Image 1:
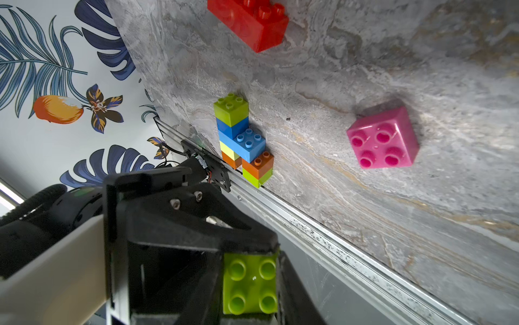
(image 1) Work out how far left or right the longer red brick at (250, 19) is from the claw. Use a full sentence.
Relative to the jaws, the side-to-side position of the longer red brick at (250, 19) is 2 mm left.
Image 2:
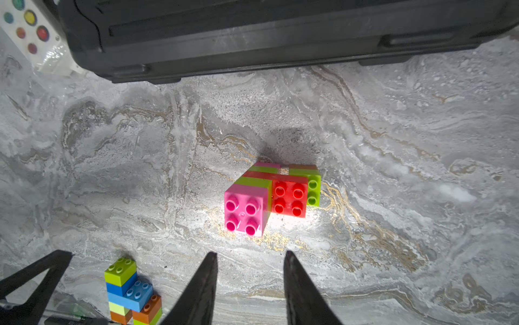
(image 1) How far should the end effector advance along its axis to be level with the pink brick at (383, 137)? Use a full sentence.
The axial distance from the jaws to the pink brick at (383, 137) is 48 mm.
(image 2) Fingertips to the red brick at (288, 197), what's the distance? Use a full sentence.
The gap from the gripper tips to the red brick at (288, 197) is around 82 mm.
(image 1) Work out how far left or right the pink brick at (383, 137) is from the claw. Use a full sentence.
For the fingers to line up with the pink brick at (383, 137), the hand should shift 84 mm right.
